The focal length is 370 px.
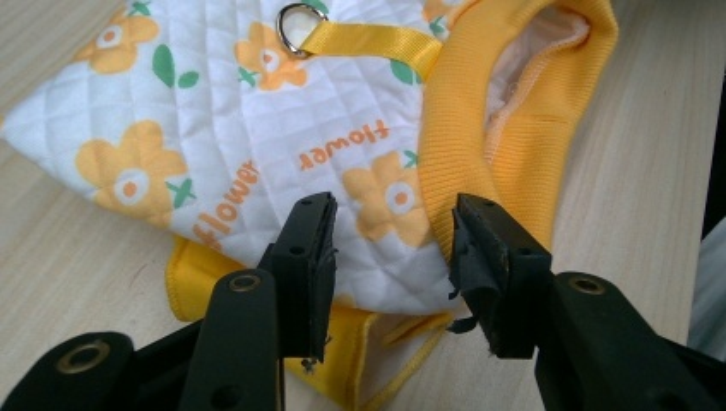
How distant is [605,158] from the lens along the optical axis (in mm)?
160

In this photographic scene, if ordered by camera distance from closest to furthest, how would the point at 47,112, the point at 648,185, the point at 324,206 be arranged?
the point at 324,206, the point at 47,112, the point at 648,185

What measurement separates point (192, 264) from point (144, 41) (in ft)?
0.266

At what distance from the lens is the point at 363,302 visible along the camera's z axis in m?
0.098

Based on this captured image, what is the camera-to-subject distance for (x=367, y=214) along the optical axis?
9.9cm

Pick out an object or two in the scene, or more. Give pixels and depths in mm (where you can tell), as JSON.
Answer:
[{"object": "quilted cloth", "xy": [257, 110], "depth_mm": 120}, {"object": "collar", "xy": [480, 146], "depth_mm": 104}, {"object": "metal ring", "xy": [295, 19]}]

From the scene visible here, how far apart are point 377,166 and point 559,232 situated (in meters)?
0.086

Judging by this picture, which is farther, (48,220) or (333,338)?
(48,220)

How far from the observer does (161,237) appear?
13.5cm

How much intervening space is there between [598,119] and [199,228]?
174 millimetres

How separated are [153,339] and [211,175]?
57 millimetres

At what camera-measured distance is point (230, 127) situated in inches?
4.70

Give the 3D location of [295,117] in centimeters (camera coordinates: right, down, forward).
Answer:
(-2.1, -2.7, 11.5)

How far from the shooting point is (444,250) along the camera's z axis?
3.83 inches

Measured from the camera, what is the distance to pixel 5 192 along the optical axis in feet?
0.453

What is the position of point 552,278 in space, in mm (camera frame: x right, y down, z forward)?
(36, 14, 70)

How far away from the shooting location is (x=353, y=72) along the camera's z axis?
0.123 m
